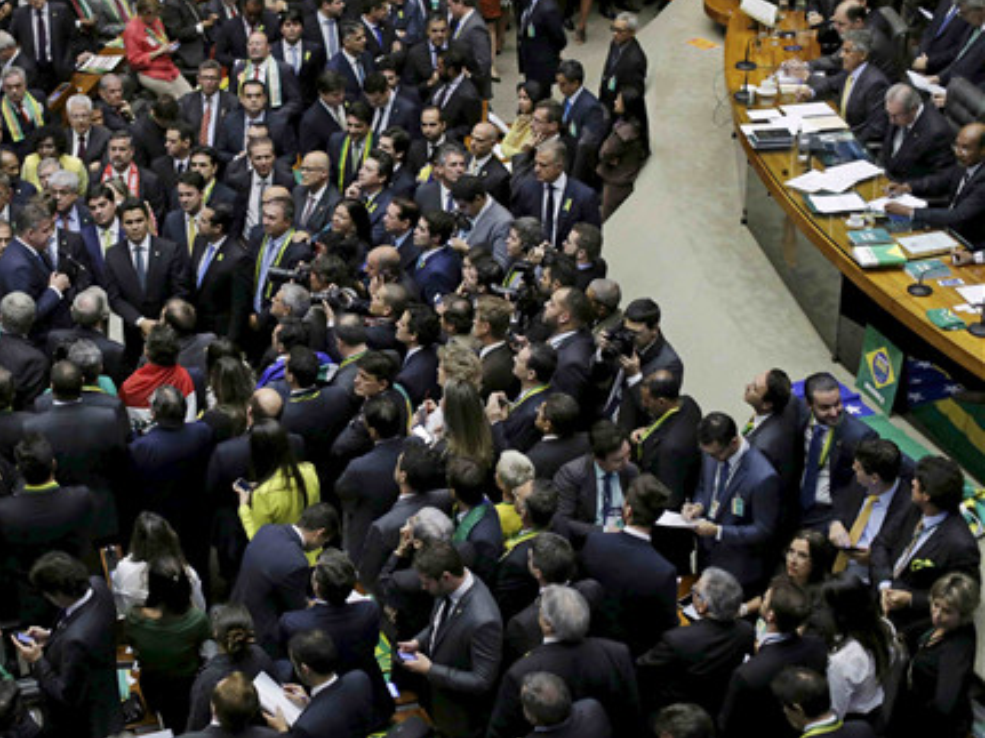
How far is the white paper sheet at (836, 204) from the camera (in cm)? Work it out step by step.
Endpoints: (808, 205), (866, 202)
Real size: about 34.4 cm
Size in the image = sqrt((866 - 808)^2 + (205 - 202)^2) = 58 px
Focal length: about 1560 px
Distance from the camera = focal length * real size / size in the image = 1560 * 34.4 / 58 = 925.2 cm
